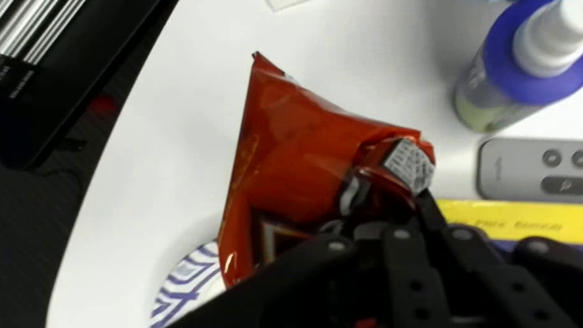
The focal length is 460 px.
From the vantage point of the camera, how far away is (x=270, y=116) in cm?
17.8

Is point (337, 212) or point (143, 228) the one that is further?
point (143, 228)

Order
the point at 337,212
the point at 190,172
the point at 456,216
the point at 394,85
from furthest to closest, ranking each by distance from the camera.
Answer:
the point at 190,172 → the point at 394,85 → the point at 456,216 → the point at 337,212

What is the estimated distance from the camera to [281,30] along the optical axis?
0.385 m

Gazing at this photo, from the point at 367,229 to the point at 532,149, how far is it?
0.235 metres

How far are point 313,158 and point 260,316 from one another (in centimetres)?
7.1

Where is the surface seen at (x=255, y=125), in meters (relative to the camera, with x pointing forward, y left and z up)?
(0.181, 0.014, 0.015)

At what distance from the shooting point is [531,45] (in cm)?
19.7

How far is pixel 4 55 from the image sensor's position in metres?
0.399

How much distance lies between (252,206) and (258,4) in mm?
266

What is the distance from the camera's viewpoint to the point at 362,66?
1.208 ft

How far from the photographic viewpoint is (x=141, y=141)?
0.410 metres

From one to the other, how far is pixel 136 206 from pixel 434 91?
0.267 m

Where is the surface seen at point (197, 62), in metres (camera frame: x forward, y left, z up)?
(0.400, 0.079, 0.087)

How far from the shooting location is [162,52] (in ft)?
1.338

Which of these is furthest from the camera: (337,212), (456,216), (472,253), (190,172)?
(190,172)

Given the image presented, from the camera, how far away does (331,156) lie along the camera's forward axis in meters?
0.154

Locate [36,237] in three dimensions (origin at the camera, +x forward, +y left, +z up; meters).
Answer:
(1.379, 0.729, -0.212)

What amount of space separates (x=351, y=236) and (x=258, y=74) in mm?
91

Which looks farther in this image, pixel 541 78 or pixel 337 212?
pixel 541 78

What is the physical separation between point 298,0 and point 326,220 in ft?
0.882

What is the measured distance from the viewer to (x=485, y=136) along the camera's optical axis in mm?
343

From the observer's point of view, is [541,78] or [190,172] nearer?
[541,78]
